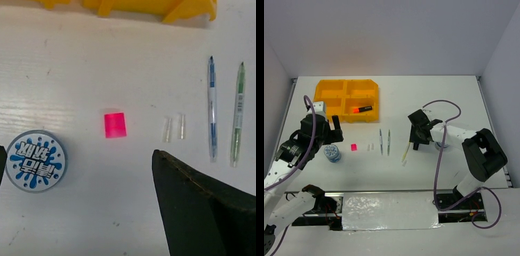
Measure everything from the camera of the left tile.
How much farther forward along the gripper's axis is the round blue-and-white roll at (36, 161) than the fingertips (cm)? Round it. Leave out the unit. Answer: 6
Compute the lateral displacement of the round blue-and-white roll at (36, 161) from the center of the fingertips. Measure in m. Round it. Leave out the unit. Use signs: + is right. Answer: -0.05
